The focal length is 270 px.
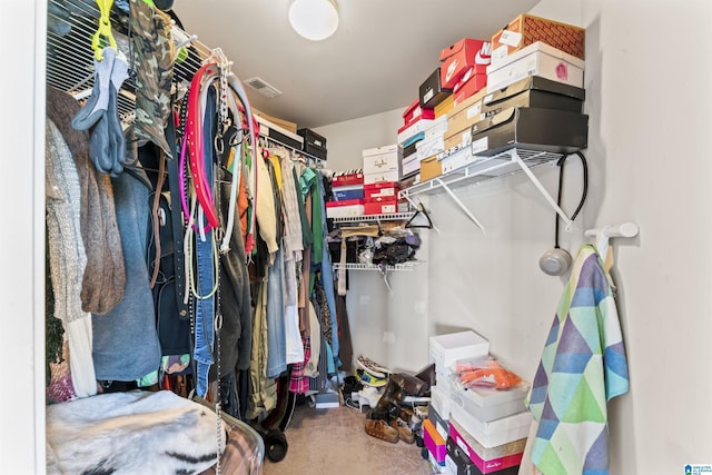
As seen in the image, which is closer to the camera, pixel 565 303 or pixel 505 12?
pixel 565 303

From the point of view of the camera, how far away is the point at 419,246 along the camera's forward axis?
1.85m

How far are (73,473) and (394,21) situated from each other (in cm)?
168

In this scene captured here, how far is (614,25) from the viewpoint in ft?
2.47

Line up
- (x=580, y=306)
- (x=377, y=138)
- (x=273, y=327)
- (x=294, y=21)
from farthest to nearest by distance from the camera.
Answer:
(x=377, y=138), (x=273, y=327), (x=294, y=21), (x=580, y=306)

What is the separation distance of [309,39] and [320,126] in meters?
1.04

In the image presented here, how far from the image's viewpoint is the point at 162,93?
0.65 m

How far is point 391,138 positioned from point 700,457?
6.42ft

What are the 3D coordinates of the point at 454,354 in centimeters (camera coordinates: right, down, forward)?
(46, 55, 126)

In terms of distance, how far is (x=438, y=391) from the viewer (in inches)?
51.3

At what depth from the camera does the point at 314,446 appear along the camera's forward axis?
61.1 inches

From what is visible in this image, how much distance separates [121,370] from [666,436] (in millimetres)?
1247

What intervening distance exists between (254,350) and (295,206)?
793mm

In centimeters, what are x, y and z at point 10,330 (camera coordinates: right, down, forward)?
(-37, 10, 29)

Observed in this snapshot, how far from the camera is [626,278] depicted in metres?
0.68

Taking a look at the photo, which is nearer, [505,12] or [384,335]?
[505,12]

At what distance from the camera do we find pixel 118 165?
0.55 m

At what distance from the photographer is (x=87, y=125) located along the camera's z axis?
492mm

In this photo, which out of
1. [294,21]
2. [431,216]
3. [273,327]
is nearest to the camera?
[294,21]

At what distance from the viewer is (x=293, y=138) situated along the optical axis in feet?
5.96

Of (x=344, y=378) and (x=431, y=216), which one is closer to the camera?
(x=431, y=216)

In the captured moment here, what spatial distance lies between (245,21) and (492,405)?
1.89 m

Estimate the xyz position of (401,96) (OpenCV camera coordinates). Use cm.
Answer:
(31, -96, 182)
